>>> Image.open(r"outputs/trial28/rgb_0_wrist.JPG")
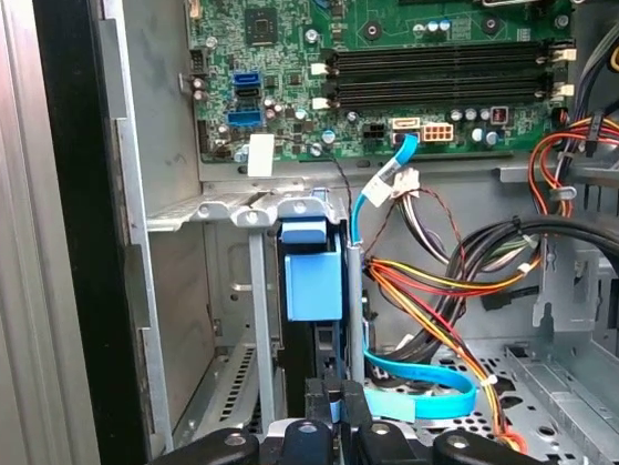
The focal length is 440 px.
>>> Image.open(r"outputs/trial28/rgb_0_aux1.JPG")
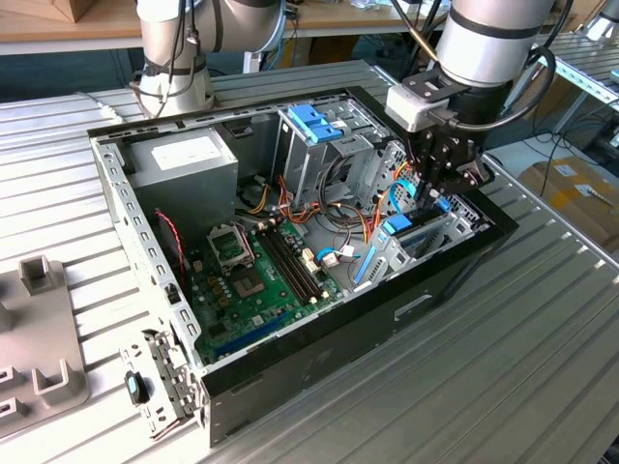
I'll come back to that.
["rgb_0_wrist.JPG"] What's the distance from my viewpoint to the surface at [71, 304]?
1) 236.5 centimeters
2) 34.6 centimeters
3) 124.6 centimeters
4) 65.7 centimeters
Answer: 2) 34.6 centimeters
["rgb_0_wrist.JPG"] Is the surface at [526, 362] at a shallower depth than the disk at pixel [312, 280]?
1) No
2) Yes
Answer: 1) No
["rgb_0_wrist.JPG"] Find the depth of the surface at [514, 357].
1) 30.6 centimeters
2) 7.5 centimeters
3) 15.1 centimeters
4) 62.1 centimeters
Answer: 1) 30.6 centimeters
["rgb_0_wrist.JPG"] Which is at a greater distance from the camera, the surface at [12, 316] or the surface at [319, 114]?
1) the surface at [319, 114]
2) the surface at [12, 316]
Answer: 2) the surface at [12, 316]
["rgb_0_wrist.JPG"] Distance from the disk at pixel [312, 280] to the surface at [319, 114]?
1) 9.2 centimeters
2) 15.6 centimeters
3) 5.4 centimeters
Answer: 2) 15.6 centimeters
